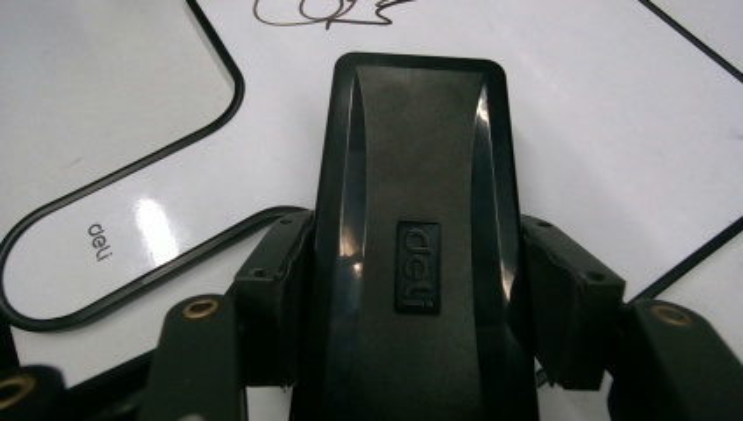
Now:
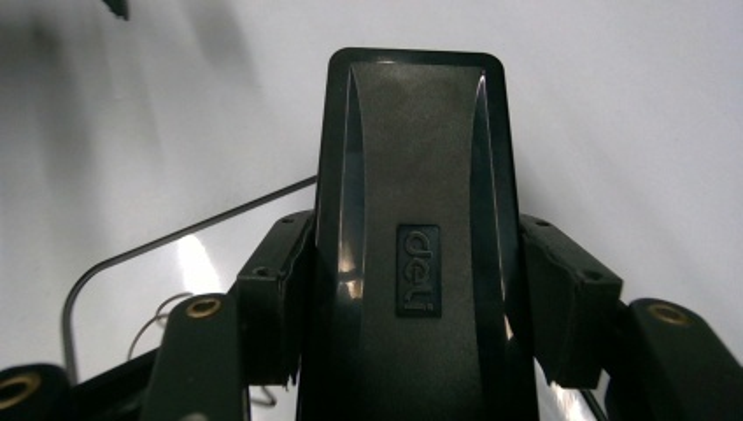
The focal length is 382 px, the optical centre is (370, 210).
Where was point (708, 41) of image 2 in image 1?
out of view
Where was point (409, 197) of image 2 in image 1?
moved
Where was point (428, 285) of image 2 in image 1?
moved
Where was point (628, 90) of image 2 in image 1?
out of view
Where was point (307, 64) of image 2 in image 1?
out of view
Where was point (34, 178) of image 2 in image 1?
out of view
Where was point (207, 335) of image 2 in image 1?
on the gripper
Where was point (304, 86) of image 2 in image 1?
out of view
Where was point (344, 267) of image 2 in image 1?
moved
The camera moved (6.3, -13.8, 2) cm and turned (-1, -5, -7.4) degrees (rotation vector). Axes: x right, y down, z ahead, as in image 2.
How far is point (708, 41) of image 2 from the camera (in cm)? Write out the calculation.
Same point in image 1: out of view, so can't triangulate
Depth ≈ 18.0 cm
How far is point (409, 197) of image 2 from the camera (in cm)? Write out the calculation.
Same point in image 1: it moved, so can't triangulate
Depth ≈ 8.0 cm
